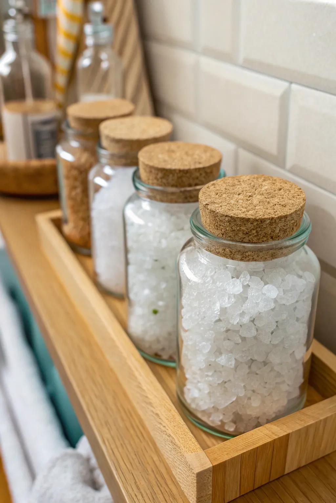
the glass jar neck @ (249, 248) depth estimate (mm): 400
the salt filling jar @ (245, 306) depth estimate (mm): 406
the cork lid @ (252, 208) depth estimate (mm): 401
